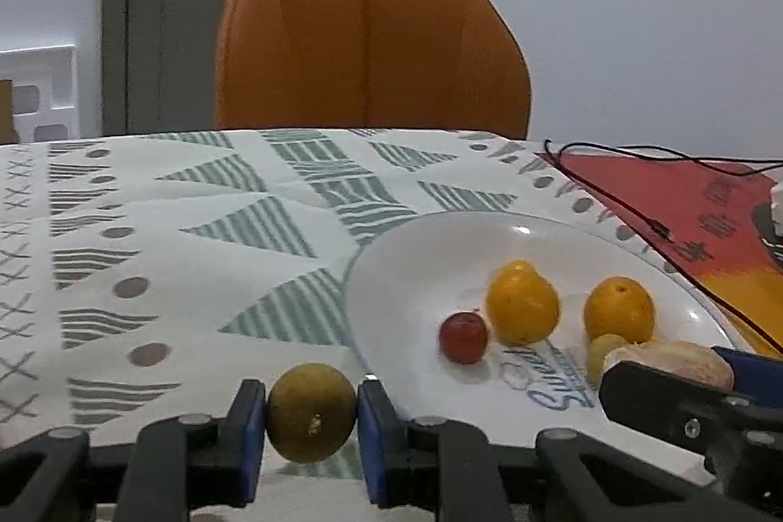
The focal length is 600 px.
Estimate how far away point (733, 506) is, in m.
0.06
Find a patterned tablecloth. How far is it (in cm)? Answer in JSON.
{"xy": [1, 240], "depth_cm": 31.4}
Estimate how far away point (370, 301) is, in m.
0.27
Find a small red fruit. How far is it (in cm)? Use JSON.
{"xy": [464, 336], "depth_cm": 26.8}
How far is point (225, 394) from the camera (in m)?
0.24
